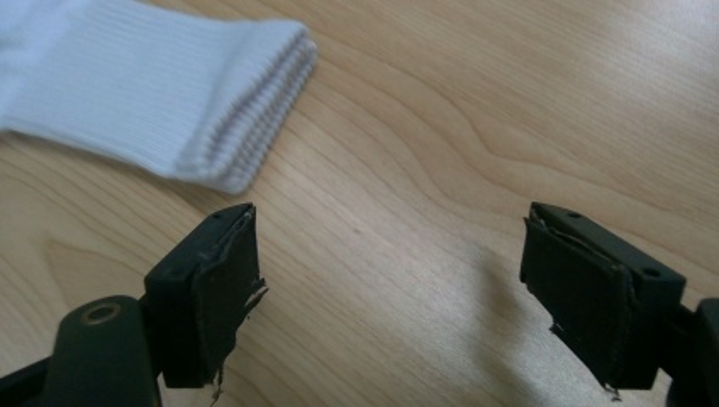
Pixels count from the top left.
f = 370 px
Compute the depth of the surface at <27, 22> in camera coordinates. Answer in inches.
6.6
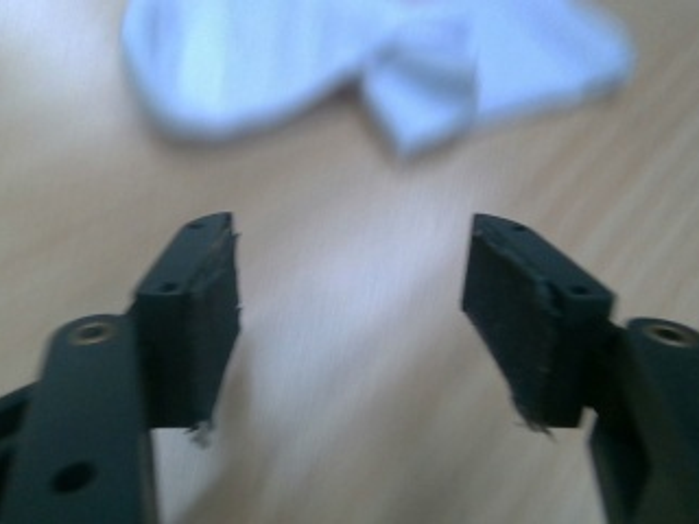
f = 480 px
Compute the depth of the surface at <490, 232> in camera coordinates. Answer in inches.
3.9
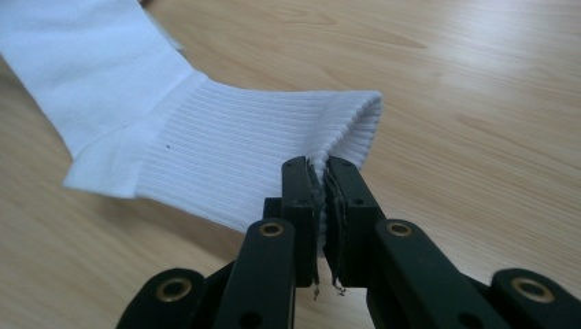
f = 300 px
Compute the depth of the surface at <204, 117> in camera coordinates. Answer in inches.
6.0
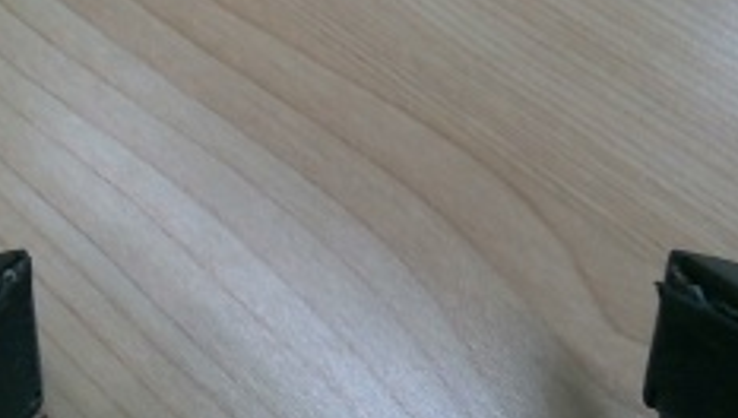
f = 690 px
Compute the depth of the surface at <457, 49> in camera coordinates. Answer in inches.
5.8
